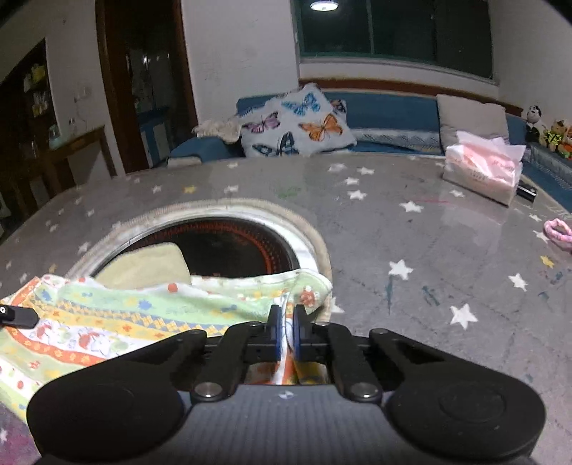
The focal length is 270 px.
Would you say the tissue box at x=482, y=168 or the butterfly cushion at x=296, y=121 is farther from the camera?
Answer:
The butterfly cushion, by depth.
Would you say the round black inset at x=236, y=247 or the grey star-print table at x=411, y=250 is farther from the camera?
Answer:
The round black inset, by depth.
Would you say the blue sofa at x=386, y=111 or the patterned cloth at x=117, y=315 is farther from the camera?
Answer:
The blue sofa, by depth.
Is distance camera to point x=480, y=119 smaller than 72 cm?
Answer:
no
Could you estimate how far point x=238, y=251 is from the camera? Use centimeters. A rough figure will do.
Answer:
Looks like 26 cm.
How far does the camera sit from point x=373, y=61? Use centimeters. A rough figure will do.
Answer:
I'd say 178 cm.
